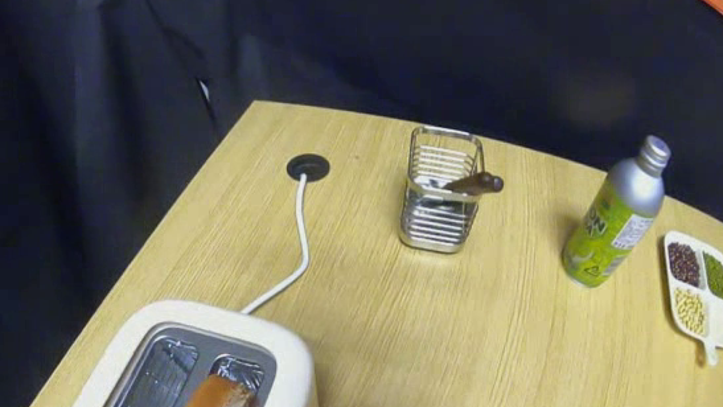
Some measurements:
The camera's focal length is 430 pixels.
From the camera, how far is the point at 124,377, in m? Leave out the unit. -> 0.192
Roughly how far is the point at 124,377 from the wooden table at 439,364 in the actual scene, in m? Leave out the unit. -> 0.275
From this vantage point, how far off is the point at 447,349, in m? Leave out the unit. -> 0.380
